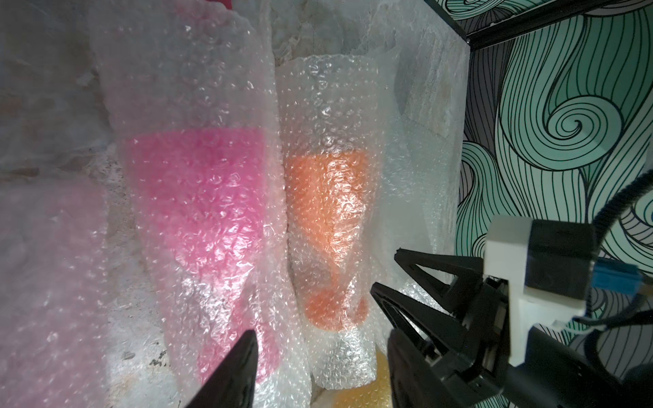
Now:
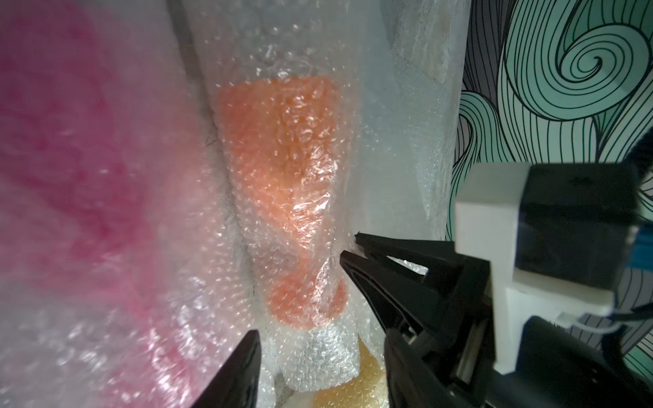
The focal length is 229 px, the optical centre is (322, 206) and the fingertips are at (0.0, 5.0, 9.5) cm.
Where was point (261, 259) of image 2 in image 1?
[302, 273]
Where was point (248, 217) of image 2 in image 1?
[298, 240]
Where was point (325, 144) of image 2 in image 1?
[359, 194]
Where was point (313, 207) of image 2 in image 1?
[347, 235]
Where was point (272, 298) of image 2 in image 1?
[309, 305]
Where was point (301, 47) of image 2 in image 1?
[347, 137]
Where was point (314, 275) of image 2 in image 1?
[345, 286]
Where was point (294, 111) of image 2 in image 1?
[340, 173]
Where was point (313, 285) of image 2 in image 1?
[344, 294]
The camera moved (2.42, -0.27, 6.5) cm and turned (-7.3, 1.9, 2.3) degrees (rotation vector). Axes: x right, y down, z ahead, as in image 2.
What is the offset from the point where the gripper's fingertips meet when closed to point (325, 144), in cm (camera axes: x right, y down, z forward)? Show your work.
In image 1: (359, 194)
Lens distortion: small
Without the rotation = (359, 194) rotated by (7.3, -1.9, -2.3) degrees = (351, 163)
Disparity in x = 351 - 325 = 26 px
Pixels from centre = 351 - 322 = 29 px
Depth = (focal length · move right - pixels from centre · move ahead) / disparity = (229 · 2.42 - 29 · 6.5) / 26 = (554.18 - 188.5) / 26 = 365.68 / 26 = 14.1 cm
Right of the camera ≈ 0.2 cm
Down from the camera ≈ -3.6 cm
Offset = (right, down, depth) - fingertips = (0.2, -3.6, 14.1) - (0.0, 5.0, 9.5) = (0.2, -8.6, 4.6) cm
Is that point where the fingertips would close? no
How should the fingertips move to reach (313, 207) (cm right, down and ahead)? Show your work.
In image 1: (347, 235)
Lens distortion: small
Without the rotation = (347, 235) rotated by (7.3, -1.9, -2.3) degrees = (340, 205)
Disparity in x = 340 - 313 = 27 px
Pixels from centre = 340 - 322 = 18 px
Depth = (focal length · move right - pixels from centre · move ahead) / disparity = (229 · 2.42 - 18 · 6.5) / 27 = (554.18 - 117) / 27 = 437.18 / 27 = 16.2 cm
Right of the camera = (x - centre x) · depth / focal length = (313 - 322) · 16.2 / 229 = -0.6 cm
Down from the camera = (y - centre y) · depth / focal length = (207 - 206) · 16.2 / 229 = 0.1 cm
Offset = (right, down, depth) - fingertips = (-0.6, 0.1, 16.2) - (0.0, 5.0, 9.5) = (-0.6, -4.9, 6.7) cm
Is that point where the fingertips would close? no
